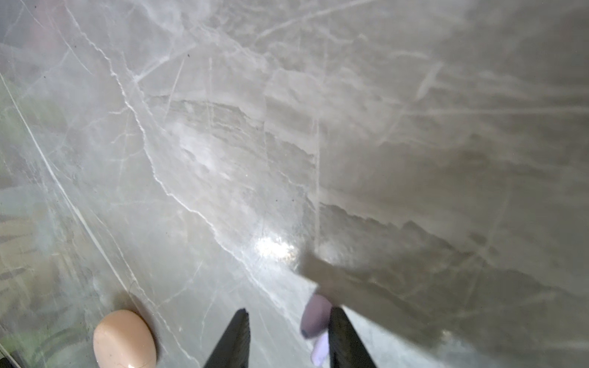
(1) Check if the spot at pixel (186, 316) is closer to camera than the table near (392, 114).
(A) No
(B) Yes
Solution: (A) No
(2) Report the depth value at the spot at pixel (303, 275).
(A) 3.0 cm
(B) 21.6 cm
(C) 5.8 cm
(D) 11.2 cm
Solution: (D) 11.2 cm
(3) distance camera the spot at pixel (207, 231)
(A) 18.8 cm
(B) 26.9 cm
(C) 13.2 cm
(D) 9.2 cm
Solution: (C) 13.2 cm
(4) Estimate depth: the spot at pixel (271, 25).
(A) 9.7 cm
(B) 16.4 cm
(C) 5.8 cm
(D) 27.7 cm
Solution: (A) 9.7 cm
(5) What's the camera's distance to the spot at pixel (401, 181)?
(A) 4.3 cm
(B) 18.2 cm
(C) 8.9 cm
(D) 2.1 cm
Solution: (C) 8.9 cm
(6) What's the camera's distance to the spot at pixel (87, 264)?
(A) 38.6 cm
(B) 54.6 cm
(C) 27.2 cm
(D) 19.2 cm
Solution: (D) 19.2 cm
